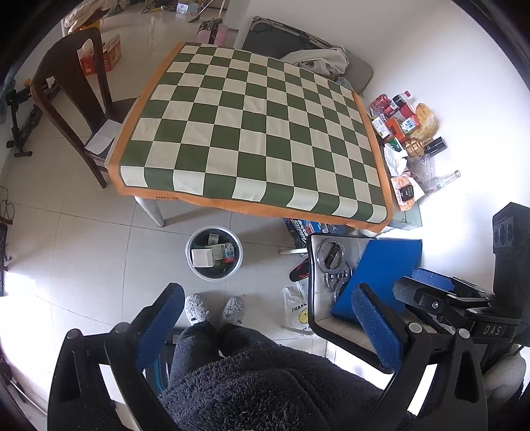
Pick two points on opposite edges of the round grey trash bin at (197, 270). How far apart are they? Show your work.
Physical span ≈ 24.8 cm
Edges: (189, 266), (239, 239)
Span in pixels = √((239 − 189)² + (266 − 239)²) = 57 px
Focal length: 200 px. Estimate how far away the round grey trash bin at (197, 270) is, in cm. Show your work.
Depth = focal length × physical span / span in pixels = 200 × 24.8 / 57 = 87.0 cm
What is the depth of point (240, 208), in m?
0.53
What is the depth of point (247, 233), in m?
1.20
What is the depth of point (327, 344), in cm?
119.4
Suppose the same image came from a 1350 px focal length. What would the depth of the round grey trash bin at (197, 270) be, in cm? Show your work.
Depth = focal length × physical span / span in pixels = 1350 × 24.8 / 57 = 587.4 cm
